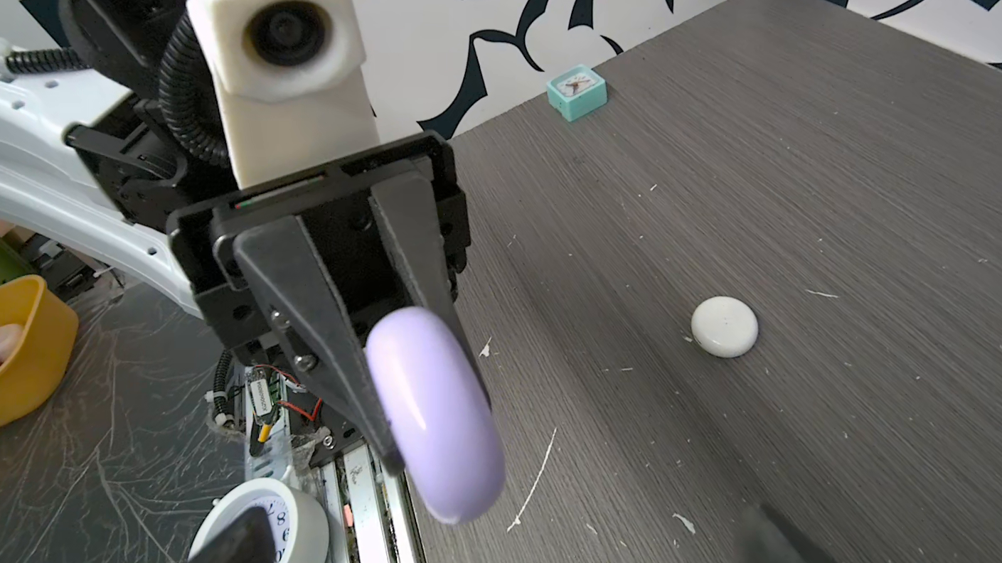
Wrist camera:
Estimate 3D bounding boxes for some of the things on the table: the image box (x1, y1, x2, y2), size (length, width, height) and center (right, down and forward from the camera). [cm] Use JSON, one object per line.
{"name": "white round soap", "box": [691, 296, 759, 358], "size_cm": [4.5, 4.5, 1.9], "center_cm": [18.2, 3.6, 39.0]}

